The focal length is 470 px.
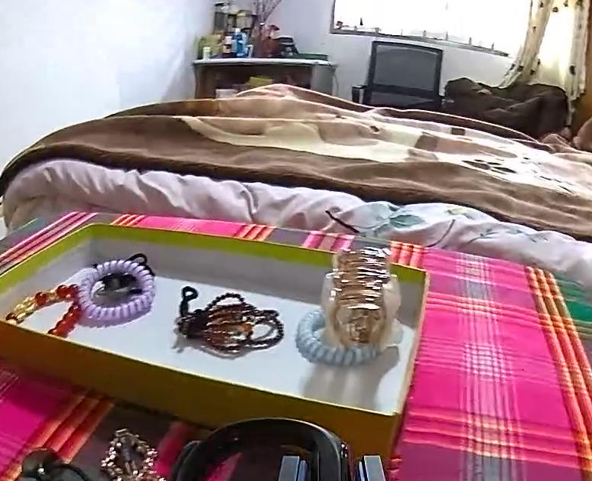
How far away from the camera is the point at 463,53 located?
2.620 metres

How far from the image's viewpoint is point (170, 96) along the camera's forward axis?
2.489m

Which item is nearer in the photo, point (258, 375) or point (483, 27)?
point (258, 375)

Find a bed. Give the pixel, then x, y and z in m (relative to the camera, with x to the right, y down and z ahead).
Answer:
(407, 162), at (0.227, -0.169, 0.962)

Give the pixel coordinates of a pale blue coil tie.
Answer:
(330, 338)

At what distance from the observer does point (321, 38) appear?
9.278 ft

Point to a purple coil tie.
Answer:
(120, 292)

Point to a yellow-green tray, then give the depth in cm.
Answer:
(208, 395), 20.0 cm

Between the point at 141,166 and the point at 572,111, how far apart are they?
2516 millimetres

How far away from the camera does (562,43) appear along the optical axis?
2.303 m

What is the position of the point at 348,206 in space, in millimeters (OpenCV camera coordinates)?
(79, -52, 717)

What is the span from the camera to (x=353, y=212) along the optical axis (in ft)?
2.319

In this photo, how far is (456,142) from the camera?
132.8 cm

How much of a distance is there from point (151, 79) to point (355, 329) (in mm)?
2391

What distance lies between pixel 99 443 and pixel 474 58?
294.9cm

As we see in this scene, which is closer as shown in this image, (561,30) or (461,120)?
(461,120)

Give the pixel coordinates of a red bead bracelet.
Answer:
(47,307)

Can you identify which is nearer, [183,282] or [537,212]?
[183,282]

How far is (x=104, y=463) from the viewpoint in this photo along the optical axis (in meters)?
0.182

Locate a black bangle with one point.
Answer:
(254, 441)

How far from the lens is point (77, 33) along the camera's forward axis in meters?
1.703

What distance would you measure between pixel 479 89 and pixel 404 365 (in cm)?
247.6

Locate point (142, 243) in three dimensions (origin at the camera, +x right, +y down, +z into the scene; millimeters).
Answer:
(-125, -1, 372)
